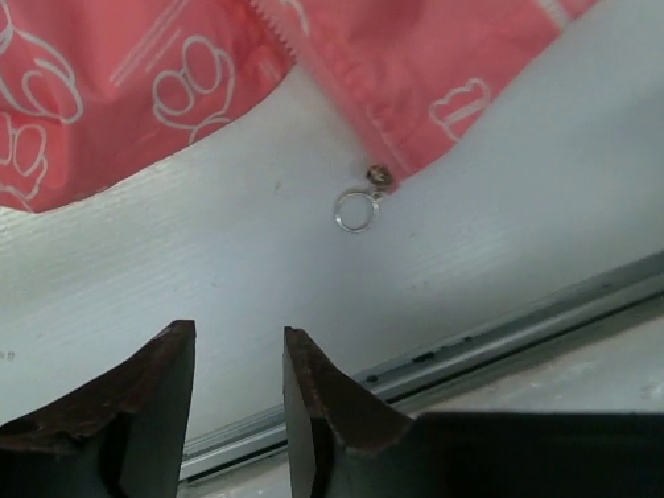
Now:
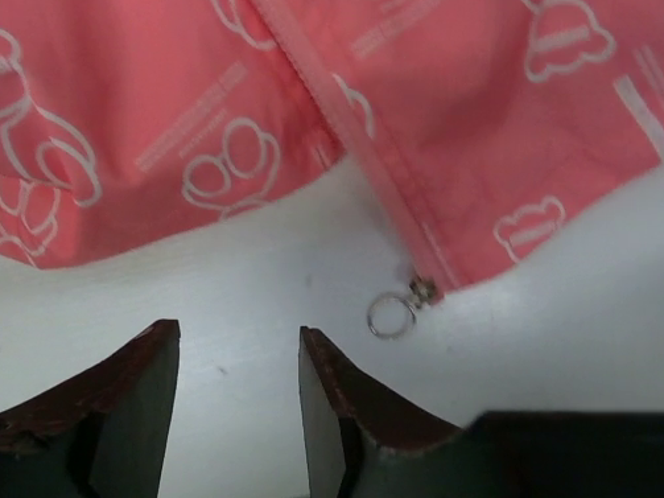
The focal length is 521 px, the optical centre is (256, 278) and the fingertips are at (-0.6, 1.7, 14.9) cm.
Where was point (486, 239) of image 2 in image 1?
[425, 122]
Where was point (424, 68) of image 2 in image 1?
out of view
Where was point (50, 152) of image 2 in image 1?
[34, 79]
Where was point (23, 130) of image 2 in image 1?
[8, 58]
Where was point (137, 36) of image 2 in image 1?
out of view
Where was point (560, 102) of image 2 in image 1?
out of view
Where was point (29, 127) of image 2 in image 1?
[14, 55]
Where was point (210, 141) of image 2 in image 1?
[171, 57]
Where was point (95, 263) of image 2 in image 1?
[85, 199]
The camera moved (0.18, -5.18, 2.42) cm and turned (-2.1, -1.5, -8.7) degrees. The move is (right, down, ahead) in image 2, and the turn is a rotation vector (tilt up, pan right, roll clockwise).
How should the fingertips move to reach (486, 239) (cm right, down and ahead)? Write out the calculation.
In image 1: (425, 122)
Lens distortion: small
Corrected for the turn = (425, 122) rotated by (2.1, 1.5, 8.7) degrees = (466, 129)
Shift in y = 129 - 239 = -110 px
Pixels from centre = 129 - 278 = -149 px
Depth = (focal length * move down - pixels from centre * move ahead) / shift = (521 * (-5.18) - (-149) * 2.42) / (-110) = (-2698.78 - (-360.58)) / (-110) = -2338.2 / (-110) = 21.3 cm
Right of the camera = (x - centre x) * depth / focal length = (486 - 256) * 21.3 / 521 = 9.4 cm
Down from the camera = (y - centre y) * depth / focal length = (239 - 278) * 21.3 / 521 = -1.6 cm
Offset = (right, down, depth) - fingertips = (9.4, -1.6, 21.3) - (-0.6, 1.7, 14.9) = (10.0, -3.3, 6.4) cm
Between the fingers? no
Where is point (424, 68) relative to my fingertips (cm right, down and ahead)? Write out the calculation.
In image 1: out of view, so can't triangulate
Estimated depth ~ 17.3 cm
Right of the camera = (x - centre x) * depth / focal length = (424 - 256) * 17.3 / 521 = 5.6 cm
Down from the camera = (y - centre y) * depth / focal length = (68 - 278) * 17.3 / 521 = -7.0 cm
Offset = (right, down, depth) - fingertips = (5.6, -7.0, 17.3) - (-0.6, 1.7, 14.9) = (6.2, -8.7, 2.4) cm
Between the fingers? no
